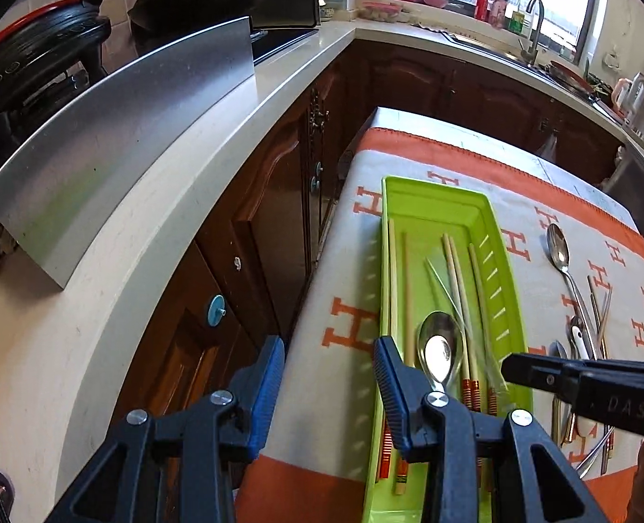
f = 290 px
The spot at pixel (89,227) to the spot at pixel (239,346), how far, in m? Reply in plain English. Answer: The straight-line distance between the spot at pixel (89,227) and the spot at pixel (239,346) is 0.297 m.
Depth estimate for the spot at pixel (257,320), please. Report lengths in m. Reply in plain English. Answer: The camera is separated from the spot at pixel (257,320) by 0.466 m.
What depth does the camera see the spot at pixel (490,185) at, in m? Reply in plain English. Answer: The distance from the camera to the spot at pixel (490,185) comes out to 0.350 m.
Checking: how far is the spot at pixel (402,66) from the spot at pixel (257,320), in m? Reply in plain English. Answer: The actual distance between the spot at pixel (402,66) and the spot at pixel (257,320) is close to 0.829 m.
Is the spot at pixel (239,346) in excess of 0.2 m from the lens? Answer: yes
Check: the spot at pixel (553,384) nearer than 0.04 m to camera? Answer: no
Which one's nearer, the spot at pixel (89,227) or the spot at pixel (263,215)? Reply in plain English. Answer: Of the spot at pixel (89,227) and the spot at pixel (263,215), the shallower in depth is the spot at pixel (89,227).
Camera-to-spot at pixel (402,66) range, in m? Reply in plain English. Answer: As far as I can tell, the spot at pixel (402,66) is 0.719 m from the camera.
